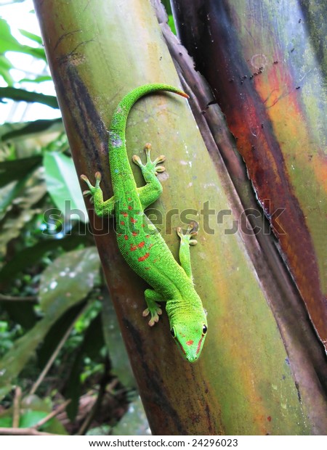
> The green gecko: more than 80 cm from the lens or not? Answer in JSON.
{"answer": false}
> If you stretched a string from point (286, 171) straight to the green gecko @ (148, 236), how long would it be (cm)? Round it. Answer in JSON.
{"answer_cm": 11}
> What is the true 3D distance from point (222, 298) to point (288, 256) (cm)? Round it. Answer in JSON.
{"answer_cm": 6}
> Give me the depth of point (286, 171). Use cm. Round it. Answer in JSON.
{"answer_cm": 39}
